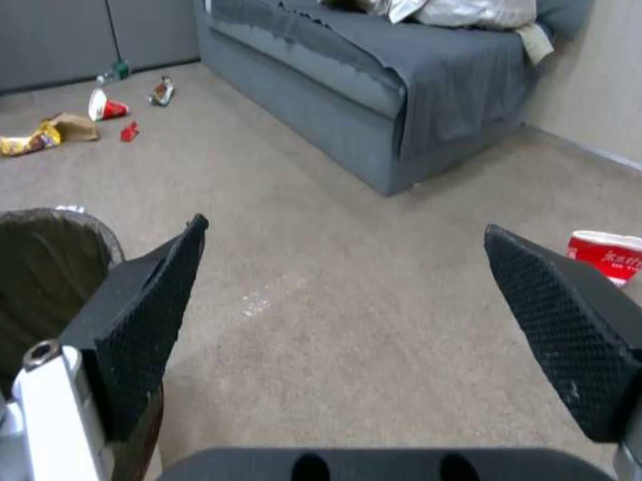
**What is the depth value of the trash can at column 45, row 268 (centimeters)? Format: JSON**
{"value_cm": 36.5}

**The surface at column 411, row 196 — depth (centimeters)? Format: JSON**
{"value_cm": 88.7}

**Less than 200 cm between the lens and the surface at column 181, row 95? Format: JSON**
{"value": true}

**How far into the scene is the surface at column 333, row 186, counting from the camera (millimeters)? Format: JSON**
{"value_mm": 915}

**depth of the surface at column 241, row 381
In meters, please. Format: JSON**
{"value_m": 0.516}

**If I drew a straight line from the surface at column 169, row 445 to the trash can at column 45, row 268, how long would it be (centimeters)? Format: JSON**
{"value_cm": 23.1}

